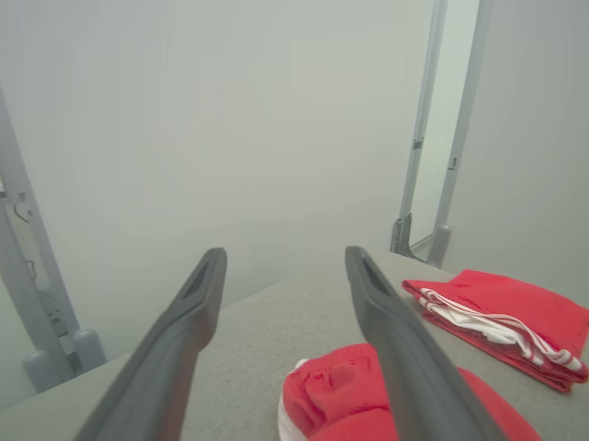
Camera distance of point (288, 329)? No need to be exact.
Approximately 14 inches.
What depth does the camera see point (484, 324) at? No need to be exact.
Approximately 14 inches.
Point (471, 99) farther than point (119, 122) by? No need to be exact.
Approximately 14 inches.
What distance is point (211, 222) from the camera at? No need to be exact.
Approximately 24 inches.
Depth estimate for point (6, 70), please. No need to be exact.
Approximately 14 inches.
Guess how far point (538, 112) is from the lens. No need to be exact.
Approximately 28 inches.
